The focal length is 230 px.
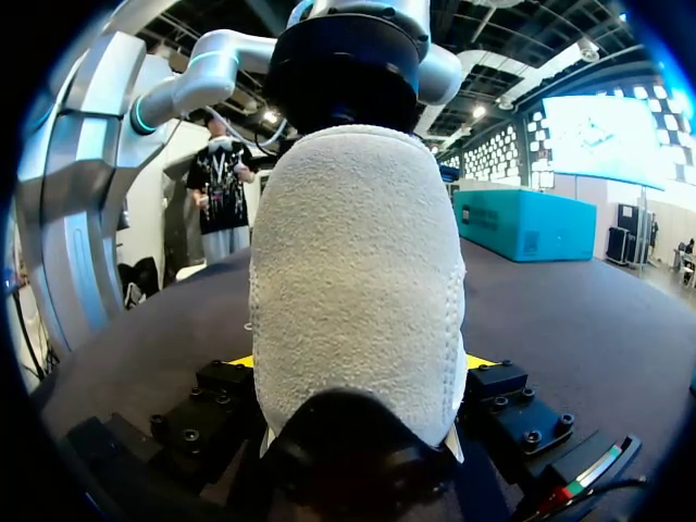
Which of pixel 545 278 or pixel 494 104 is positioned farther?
pixel 494 104

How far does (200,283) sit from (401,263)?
388 mm

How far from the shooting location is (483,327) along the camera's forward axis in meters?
0.184

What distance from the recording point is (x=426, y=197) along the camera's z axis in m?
0.061

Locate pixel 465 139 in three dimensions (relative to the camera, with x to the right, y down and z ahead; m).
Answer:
(3.151, -3.908, 5.714)

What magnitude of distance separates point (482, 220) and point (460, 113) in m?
6.899

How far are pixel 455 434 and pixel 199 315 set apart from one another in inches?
10.52

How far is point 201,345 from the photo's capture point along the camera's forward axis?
16.0 cm

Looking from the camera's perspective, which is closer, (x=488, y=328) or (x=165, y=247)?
(x=488, y=328)

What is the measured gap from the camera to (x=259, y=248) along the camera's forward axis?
0.062 metres

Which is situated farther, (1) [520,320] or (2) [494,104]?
(2) [494,104]

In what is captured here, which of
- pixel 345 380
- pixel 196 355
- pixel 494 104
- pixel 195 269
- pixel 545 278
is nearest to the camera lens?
pixel 345 380

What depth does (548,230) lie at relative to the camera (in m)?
0.348

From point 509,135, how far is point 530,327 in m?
6.932

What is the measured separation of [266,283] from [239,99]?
571.3 centimetres

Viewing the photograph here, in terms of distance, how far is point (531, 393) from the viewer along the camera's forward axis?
2.16 inches

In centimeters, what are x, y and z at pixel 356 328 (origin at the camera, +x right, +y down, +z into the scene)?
(-0.2, 1.4, 5.2)

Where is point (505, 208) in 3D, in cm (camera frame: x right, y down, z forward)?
(29.0, -12.1, 39.2)

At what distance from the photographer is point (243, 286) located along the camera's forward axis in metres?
0.304

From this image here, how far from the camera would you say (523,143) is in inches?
165.14

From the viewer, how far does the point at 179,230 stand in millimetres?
2066

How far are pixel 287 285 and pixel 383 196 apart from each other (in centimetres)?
3.4

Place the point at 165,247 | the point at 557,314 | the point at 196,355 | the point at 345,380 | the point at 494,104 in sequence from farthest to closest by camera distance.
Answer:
the point at 494,104, the point at 165,247, the point at 557,314, the point at 196,355, the point at 345,380
